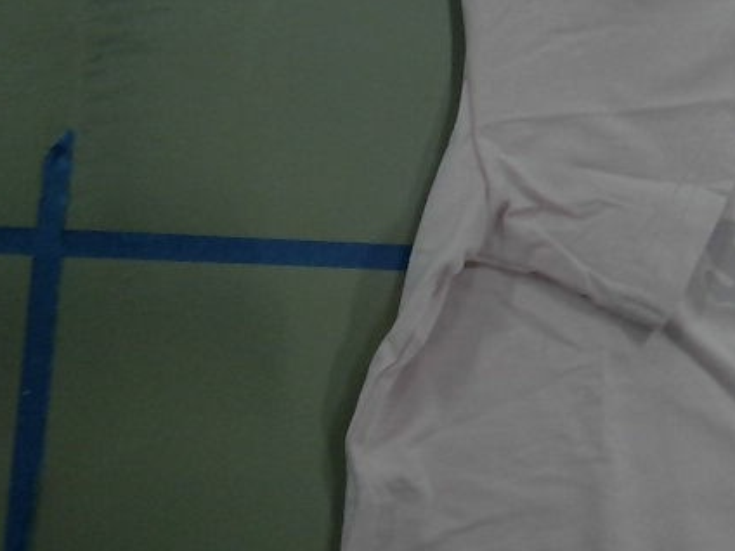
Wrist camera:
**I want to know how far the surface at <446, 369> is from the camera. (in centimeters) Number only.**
29.4

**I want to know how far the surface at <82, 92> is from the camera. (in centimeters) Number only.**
30.2

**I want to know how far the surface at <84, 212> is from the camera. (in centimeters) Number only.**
29.4

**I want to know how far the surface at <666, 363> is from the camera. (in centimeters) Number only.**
30.2

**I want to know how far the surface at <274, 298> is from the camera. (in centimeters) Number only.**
29.5

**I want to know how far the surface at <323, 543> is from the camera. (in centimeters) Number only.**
28.2

